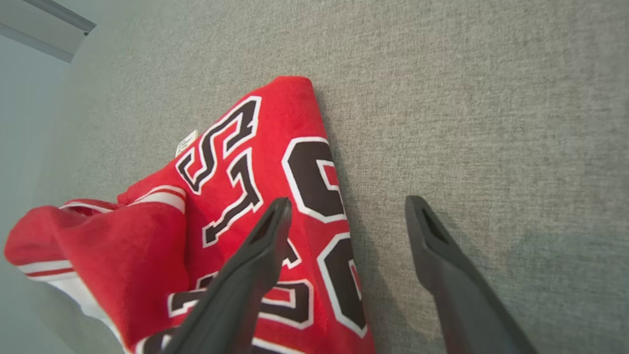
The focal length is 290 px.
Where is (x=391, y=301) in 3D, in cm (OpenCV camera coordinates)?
(3.3, 5.3, 12.0)

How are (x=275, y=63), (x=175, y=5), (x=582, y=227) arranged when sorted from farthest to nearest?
(x=175, y=5), (x=275, y=63), (x=582, y=227)

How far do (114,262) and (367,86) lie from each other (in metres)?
0.150

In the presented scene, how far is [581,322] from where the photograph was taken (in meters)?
0.084

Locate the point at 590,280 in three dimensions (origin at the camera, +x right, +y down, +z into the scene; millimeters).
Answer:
(90, 34, 84)

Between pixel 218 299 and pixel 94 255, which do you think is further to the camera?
pixel 94 255

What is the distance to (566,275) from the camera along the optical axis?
8.8 cm

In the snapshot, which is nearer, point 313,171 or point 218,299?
point 218,299

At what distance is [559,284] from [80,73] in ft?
1.929

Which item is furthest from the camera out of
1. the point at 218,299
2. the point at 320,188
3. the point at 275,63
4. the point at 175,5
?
the point at 175,5

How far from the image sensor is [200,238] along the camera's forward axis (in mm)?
171

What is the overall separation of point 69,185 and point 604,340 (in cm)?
48.3

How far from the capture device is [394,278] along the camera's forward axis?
0.121 metres

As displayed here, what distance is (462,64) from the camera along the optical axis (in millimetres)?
120

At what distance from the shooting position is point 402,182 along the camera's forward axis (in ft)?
0.410

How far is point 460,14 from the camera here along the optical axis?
0.125 m

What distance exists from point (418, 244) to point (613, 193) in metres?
0.068

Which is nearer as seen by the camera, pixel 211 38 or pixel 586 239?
pixel 586 239

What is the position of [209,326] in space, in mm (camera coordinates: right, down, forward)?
(-22, 32, 62)

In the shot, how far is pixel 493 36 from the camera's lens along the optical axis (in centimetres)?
11.5

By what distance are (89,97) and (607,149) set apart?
0.497m

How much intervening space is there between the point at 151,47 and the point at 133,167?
126 millimetres

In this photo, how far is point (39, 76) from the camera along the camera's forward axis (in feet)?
2.438
